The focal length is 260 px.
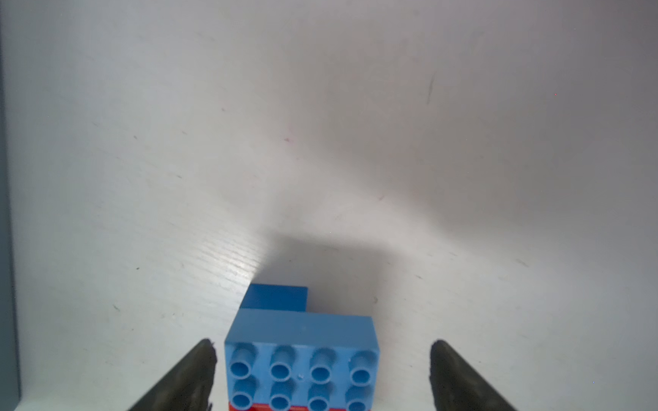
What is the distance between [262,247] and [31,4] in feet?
0.422

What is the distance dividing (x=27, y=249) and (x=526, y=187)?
0.249 meters

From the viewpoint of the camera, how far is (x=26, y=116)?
0.106 m

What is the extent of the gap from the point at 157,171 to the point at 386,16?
11.6 centimetres

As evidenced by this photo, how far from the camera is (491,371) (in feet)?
0.514

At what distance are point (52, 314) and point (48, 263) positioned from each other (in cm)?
3.1

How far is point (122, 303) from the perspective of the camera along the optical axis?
134mm

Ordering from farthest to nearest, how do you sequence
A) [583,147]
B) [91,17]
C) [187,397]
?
[583,147] > [91,17] > [187,397]

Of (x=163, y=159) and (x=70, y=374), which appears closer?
(x=163, y=159)

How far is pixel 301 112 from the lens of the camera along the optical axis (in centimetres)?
11.1

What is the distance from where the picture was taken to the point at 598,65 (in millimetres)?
111

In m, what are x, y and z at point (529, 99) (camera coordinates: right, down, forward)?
(0.086, -0.042, 0.114)

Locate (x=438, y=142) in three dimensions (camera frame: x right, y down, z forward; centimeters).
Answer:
(4.9, -2.6, 11.7)

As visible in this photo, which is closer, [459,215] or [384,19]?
[384,19]

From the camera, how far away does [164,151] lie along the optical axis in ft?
0.369

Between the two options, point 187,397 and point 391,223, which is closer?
point 187,397

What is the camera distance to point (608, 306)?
0.145 metres

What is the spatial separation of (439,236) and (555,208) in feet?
0.183

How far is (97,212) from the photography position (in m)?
0.119

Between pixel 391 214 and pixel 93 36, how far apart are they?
0.145 m

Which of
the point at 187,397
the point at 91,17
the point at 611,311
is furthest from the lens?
the point at 611,311

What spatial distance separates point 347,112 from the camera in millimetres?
112

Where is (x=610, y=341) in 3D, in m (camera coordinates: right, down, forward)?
(0.160, 0.073, 0.152)
